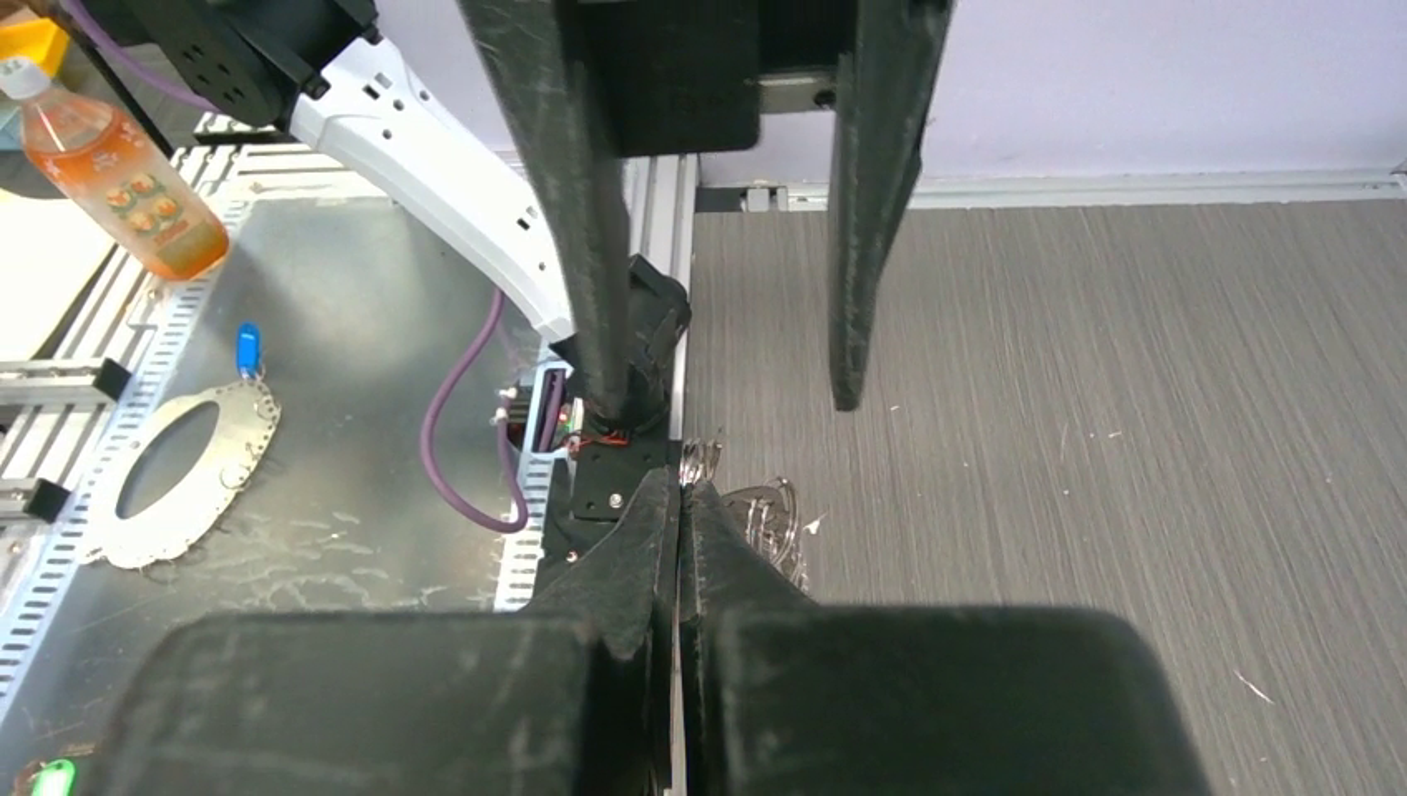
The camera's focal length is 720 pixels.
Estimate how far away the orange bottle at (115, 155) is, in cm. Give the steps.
Real span ≈ 7.9 cm
Opposite edges: (71, 200), (140, 131)
Apparent span = √((140 - 71)² + (200 - 131)²) = 98 px
Distance from the camera = focal length × real span / apparent span = 720 × 7.9 / 98 = 58.0 cm
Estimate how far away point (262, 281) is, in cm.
68.7
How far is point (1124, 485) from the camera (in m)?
0.524
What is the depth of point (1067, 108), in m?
0.680
